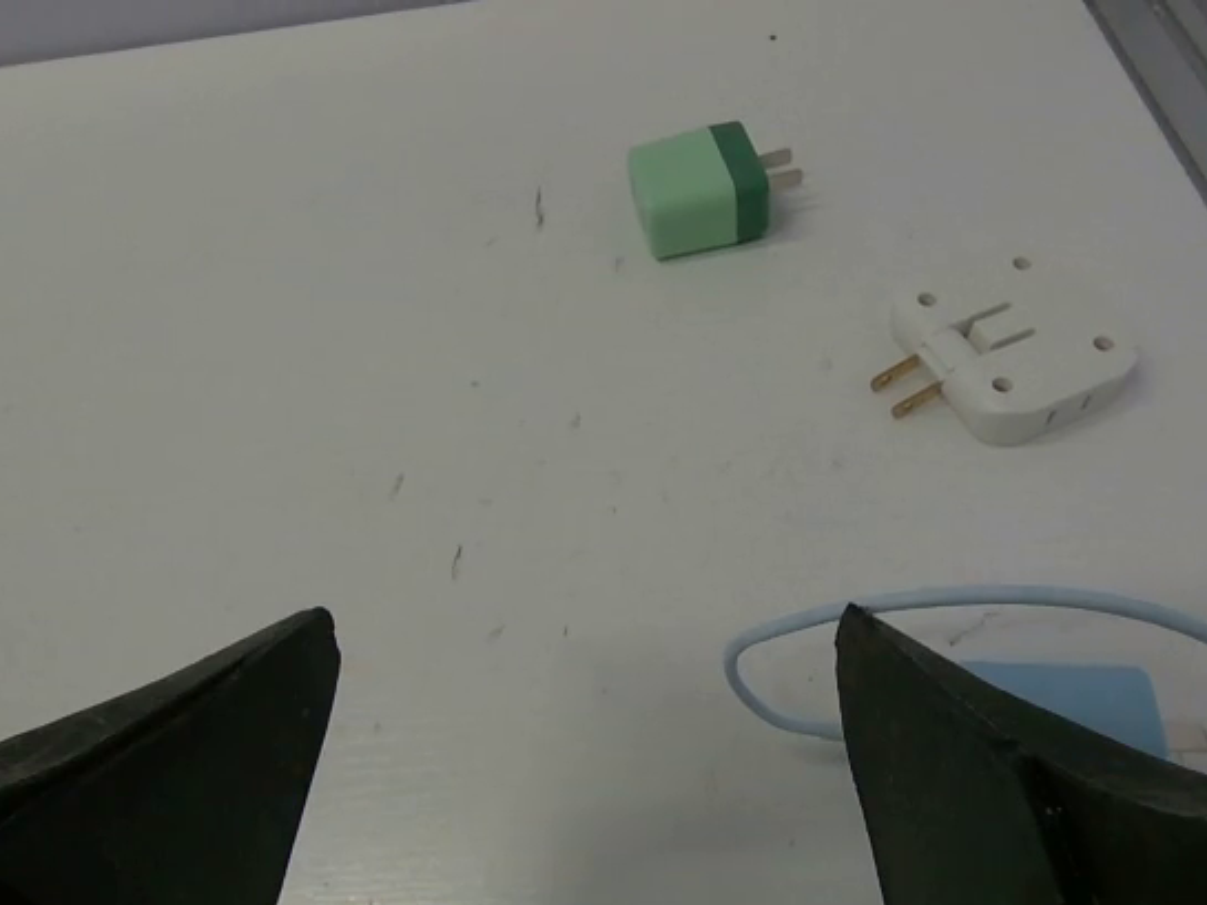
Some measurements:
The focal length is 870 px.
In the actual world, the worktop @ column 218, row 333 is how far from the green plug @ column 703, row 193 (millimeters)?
Approximately 190 millimeters.

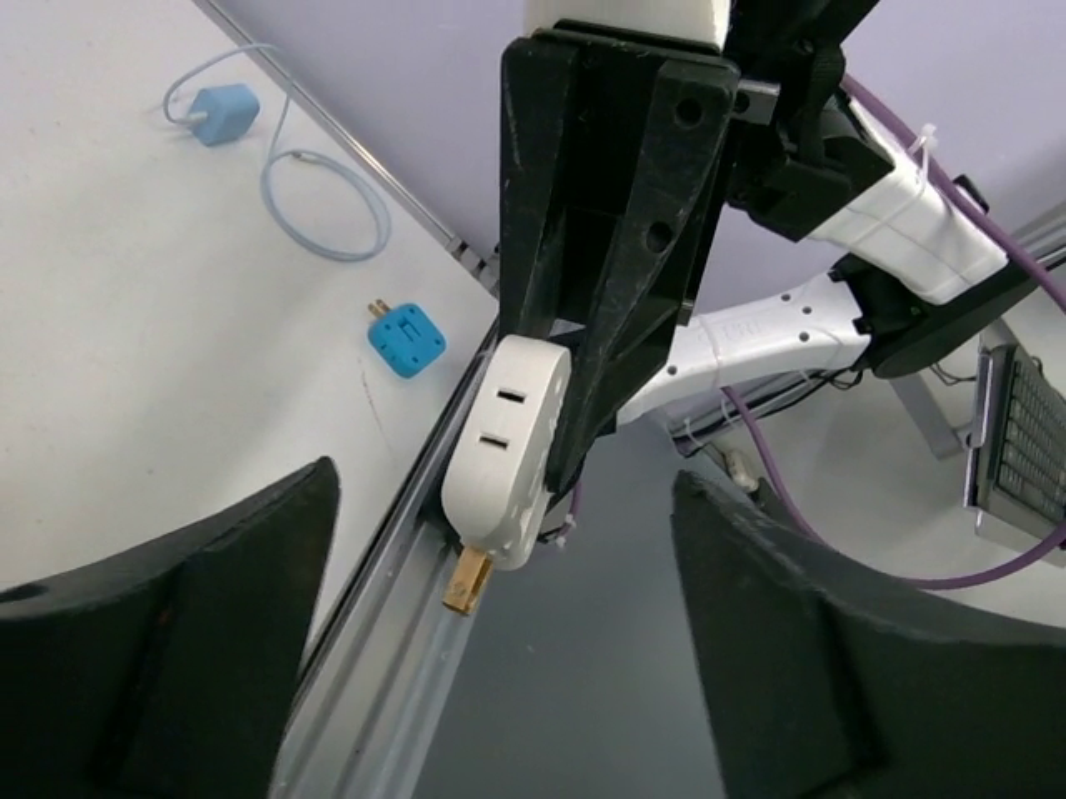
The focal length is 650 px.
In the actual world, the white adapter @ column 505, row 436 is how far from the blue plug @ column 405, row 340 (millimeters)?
Approximately 426 millimeters.

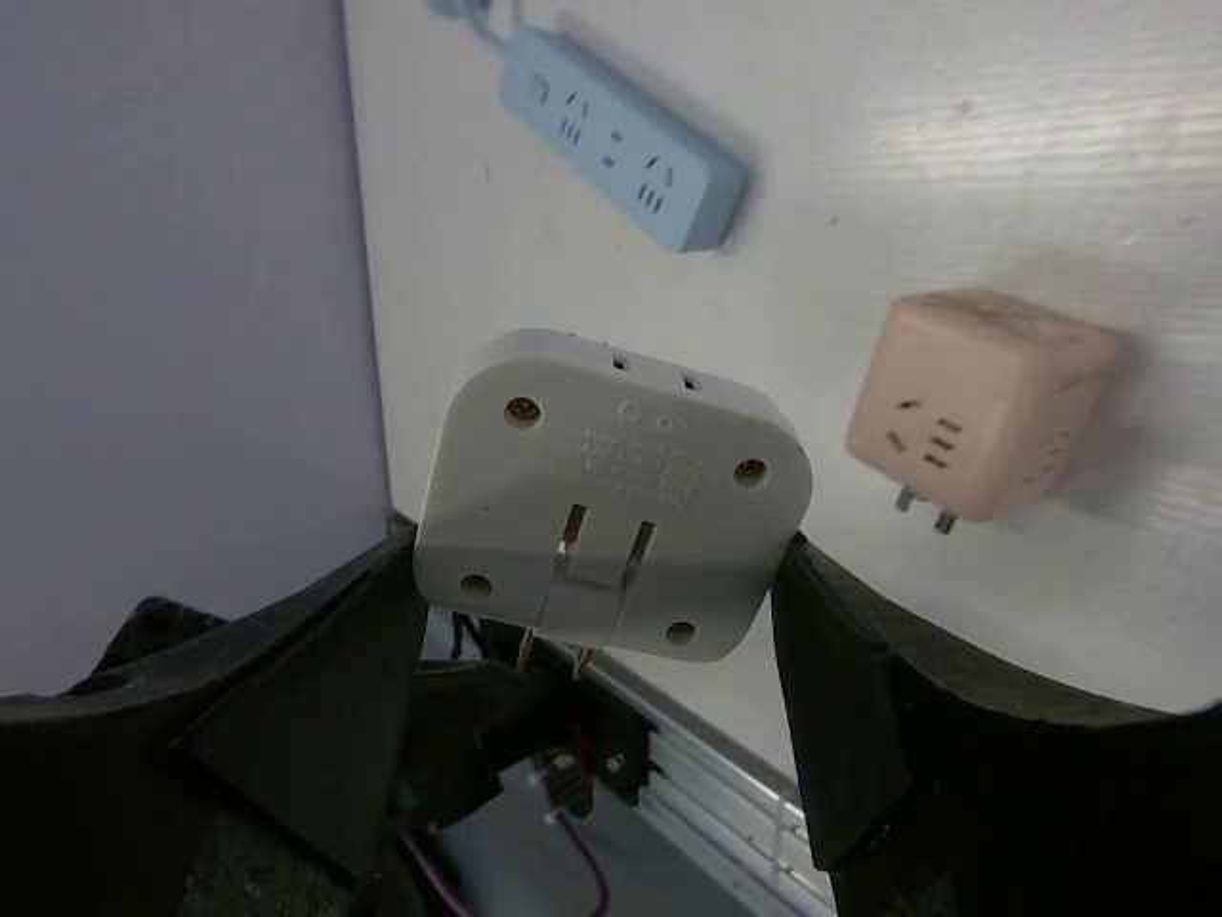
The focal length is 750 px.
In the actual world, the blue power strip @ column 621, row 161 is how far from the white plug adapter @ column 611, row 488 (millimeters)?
Approximately 272 millimeters.

